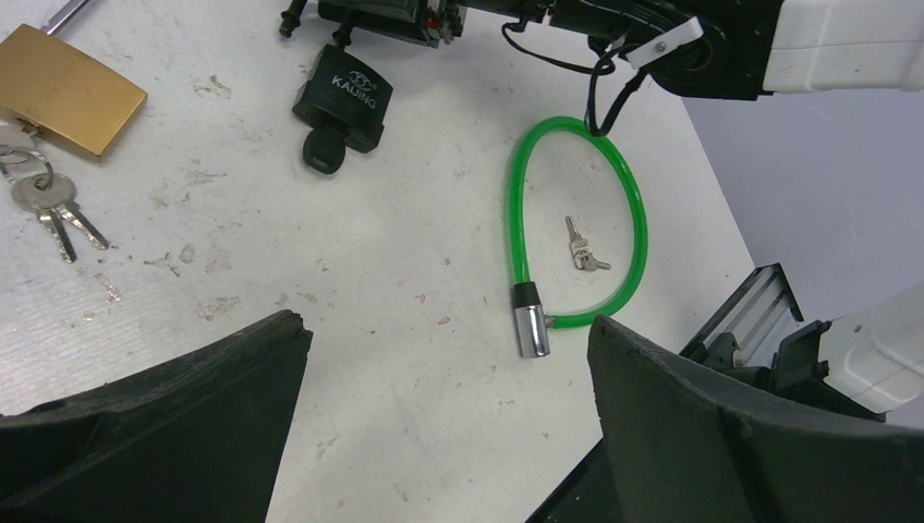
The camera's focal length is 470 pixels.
(1) In a y-up frame laid over the photo, is the y component of the offset vector from the black padlock toward the key seen at 49,202 negative or positive?
Solution: negative
(2) After turning the image 90 degrees counterclockwise, is the key seen at 49,202 below or above the black padlock?
Solution: below
(3) When shrinking the frame from the right edge only, which survives the crop longest, the black padlock or the key seen at 49,202?
Solution: the key
